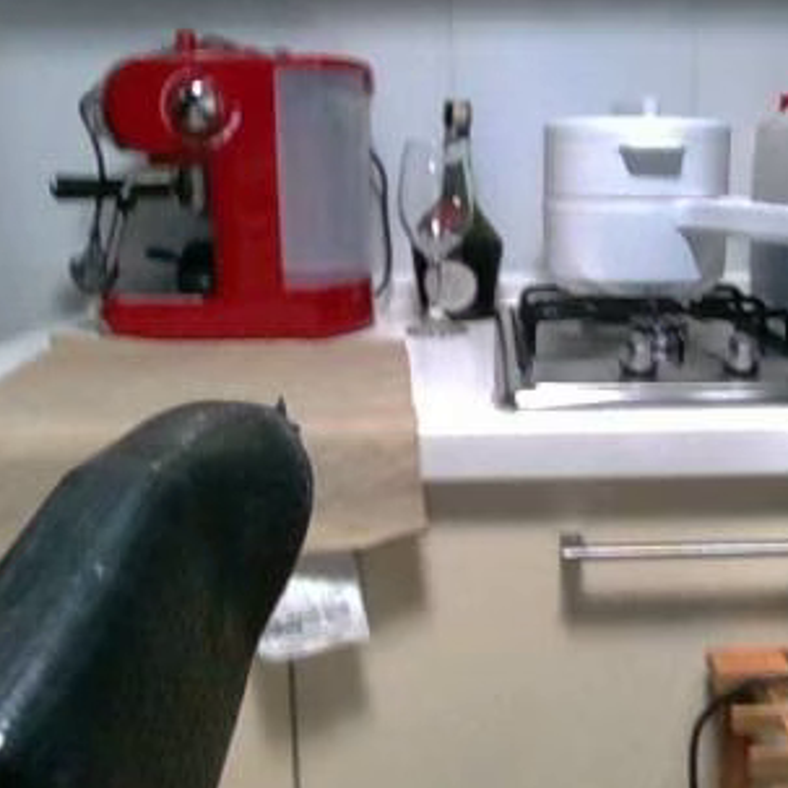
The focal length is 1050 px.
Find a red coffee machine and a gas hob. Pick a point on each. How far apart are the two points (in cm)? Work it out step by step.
Red coffee machine: at (250, 136), depth ≈ 92.0 cm
Gas hob: at (607, 357), depth ≈ 80.4 cm
Gap in the image plane ≈ 35.8 cm
Depth gap = 92.0 - 80.4 = 11.6 cm
Total distance = sqrt(gap in the image plane^2 + depth gap^2) = sqrt(35.8^2 + 11.6^2) = 37.6 cm
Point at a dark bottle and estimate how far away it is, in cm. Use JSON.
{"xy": [469, 279], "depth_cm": 104.5}
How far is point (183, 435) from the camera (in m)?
0.082
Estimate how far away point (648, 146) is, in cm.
91.3
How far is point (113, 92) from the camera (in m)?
0.912
